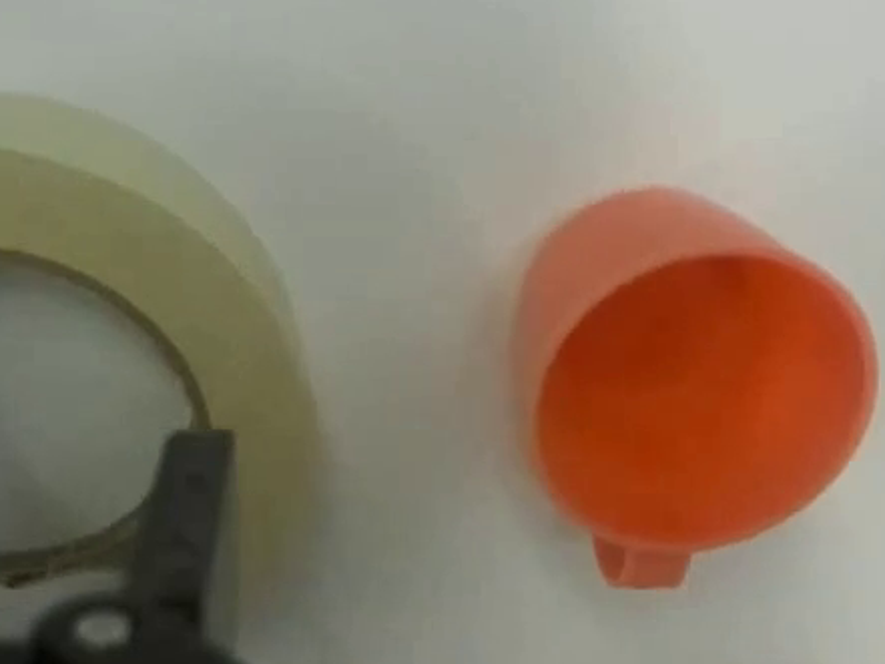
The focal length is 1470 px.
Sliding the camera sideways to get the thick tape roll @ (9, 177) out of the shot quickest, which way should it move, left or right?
right
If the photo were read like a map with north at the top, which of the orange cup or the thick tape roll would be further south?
the orange cup
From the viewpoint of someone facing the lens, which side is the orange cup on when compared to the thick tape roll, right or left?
left
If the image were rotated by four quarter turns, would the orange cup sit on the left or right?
right
